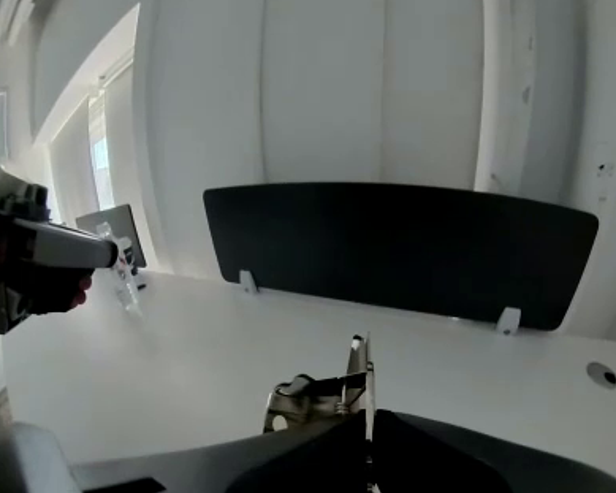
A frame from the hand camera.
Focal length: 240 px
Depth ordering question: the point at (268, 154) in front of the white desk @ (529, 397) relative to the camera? No.
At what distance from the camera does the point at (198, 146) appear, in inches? About 28.1in.
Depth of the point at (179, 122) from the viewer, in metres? About 0.724m.
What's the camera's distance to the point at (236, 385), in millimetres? About 344mm.
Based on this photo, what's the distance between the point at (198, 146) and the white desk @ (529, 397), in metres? About 0.964m.
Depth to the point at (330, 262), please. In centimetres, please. About 48.6cm.
